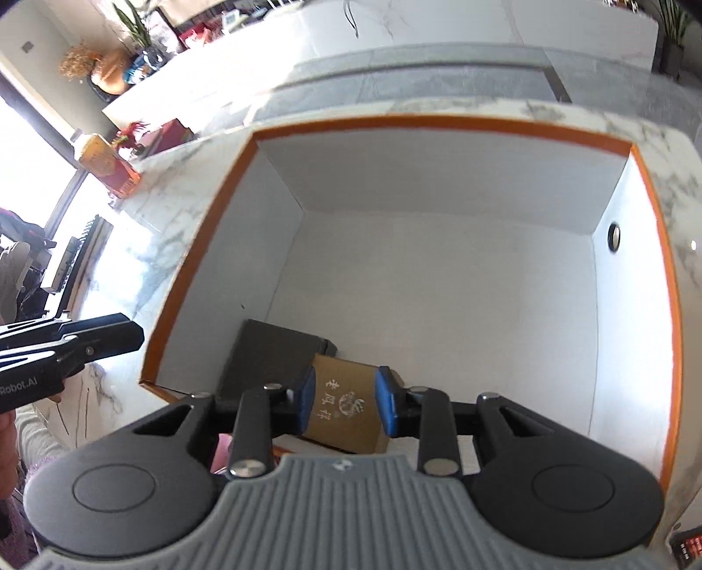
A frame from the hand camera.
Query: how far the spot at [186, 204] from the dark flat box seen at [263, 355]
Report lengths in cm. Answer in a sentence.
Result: The spot at [186, 204] and the dark flat box seen at [263, 355] are 30.4 cm apart.
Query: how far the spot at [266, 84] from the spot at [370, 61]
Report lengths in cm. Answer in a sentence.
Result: The spot at [266, 84] and the spot at [370, 61] are 54.4 cm apart.
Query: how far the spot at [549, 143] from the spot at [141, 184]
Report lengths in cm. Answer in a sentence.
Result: The spot at [549, 143] and the spot at [141, 184] are 63.6 cm apart.
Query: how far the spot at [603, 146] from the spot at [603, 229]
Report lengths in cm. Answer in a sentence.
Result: The spot at [603, 146] and the spot at [603, 229] are 8.6 cm apart.
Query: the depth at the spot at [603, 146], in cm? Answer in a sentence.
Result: From the lens, the spot at [603, 146] is about 14.6 cm away.
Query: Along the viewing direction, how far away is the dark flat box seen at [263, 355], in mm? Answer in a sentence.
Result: Relative to the camera, the dark flat box seen at [263, 355] sits at a depth of 243 mm.
